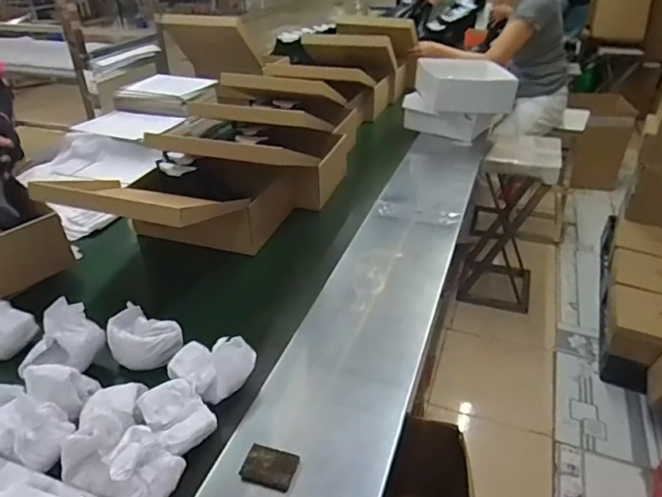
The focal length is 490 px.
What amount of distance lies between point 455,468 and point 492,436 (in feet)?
2.472

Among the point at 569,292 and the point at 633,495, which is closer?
the point at 633,495

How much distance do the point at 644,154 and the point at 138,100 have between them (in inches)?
87.10

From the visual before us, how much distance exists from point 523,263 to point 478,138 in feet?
2.732

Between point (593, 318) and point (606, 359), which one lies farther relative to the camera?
point (593, 318)

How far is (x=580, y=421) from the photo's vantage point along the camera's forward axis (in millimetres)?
1697

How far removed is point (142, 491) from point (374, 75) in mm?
1761

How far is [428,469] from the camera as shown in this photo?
1312 mm

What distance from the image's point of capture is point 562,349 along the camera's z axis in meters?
2.010

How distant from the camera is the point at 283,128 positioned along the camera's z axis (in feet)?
4.748

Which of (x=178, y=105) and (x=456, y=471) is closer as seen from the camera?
(x=456, y=471)

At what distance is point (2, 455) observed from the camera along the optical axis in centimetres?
68.4

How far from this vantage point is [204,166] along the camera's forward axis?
1224mm

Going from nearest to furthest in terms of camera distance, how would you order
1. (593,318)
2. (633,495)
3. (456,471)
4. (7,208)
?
(7,208)
(456,471)
(633,495)
(593,318)

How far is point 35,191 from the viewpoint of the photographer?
92.0cm

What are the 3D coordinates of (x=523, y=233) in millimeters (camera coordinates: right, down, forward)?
(1050, -80, 2680)

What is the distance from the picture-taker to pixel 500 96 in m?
1.697

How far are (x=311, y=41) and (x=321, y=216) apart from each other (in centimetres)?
92.2

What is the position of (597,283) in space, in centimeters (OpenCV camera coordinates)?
(127.6, 16.9, 235.4)

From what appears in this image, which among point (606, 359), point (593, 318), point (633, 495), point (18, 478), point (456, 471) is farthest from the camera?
point (593, 318)

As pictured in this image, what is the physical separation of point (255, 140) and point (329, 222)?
0.341 m

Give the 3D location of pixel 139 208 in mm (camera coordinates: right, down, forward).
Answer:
(-345, -73, 889)

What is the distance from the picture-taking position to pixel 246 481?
0.666 metres
